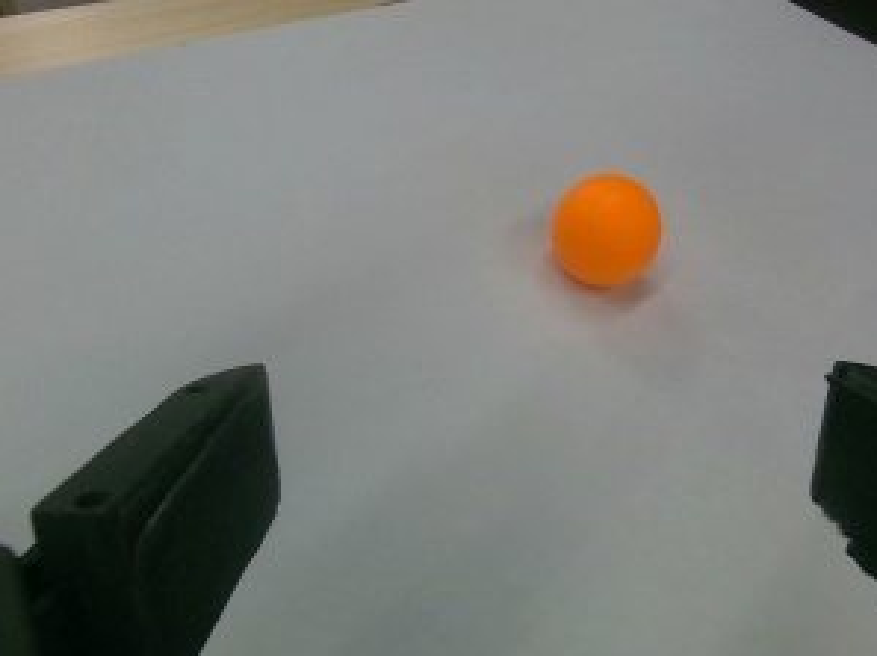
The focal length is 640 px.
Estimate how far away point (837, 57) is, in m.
0.409
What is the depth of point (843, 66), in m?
0.402
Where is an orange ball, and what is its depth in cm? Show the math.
Location: (603, 226)
Edge pixels: (606, 175), (606, 285)
Size in the image = 285 - 175 = 110 px
Actual size ≈ 3.7 cm
Depth = focal length × actual size / size in the image = 640 × 3.7 / 110 = 21.5 cm
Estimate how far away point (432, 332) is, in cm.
21.4
